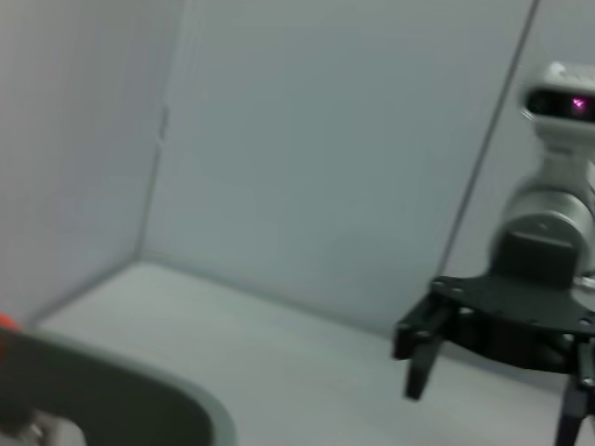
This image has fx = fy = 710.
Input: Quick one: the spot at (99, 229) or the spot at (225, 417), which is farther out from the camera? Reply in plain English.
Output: The spot at (99, 229) is further.
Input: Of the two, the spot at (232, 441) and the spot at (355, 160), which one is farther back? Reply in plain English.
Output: My answer is the spot at (355, 160).
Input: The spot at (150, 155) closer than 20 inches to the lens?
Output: Nope
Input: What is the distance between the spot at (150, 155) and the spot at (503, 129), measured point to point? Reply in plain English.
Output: Around 17.1 inches.
